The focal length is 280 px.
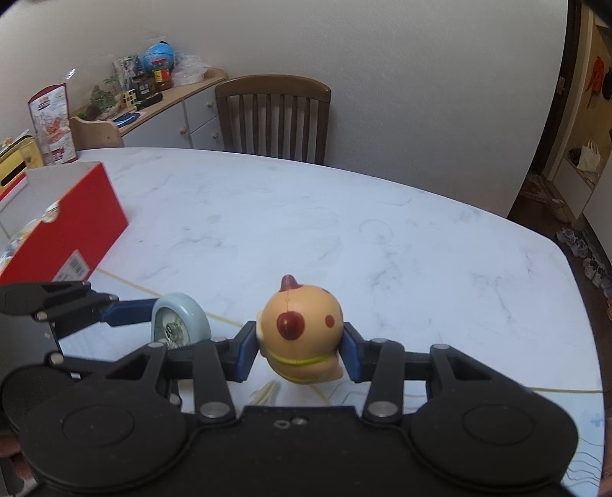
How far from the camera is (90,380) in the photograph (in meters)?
0.056

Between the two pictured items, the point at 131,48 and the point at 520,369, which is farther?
the point at 131,48

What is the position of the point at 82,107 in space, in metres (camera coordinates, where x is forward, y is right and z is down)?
(0.598, -0.688, -0.487)

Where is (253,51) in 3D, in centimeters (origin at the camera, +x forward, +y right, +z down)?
(85.7, -18.2, -80.1)

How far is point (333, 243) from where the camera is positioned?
1.085 ft

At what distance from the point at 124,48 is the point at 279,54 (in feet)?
2.070

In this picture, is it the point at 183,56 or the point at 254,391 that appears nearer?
the point at 254,391

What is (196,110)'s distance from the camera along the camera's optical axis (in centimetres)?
85.1

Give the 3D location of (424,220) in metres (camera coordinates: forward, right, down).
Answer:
(0.361, 0.169, -0.057)

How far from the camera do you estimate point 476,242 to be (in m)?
0.334

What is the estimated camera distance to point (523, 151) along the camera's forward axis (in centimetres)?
80.2

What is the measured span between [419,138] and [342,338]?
1.055 m

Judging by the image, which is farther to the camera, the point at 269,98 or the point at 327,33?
the point at 269,98

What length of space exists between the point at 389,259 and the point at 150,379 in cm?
28.9

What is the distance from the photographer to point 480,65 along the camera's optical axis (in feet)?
2.153

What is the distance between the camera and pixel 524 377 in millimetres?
206

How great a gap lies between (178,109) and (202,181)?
1.795ft

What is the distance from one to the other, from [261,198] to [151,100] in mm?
681

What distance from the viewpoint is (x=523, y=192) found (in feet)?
5.864

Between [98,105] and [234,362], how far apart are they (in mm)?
994

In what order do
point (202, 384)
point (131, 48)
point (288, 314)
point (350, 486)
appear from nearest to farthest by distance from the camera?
point (350, 486)
point (202, 384)
point (288, 314)
point (131, 48)

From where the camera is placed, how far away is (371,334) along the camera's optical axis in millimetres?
252

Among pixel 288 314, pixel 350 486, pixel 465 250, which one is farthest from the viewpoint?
pixel 465 250
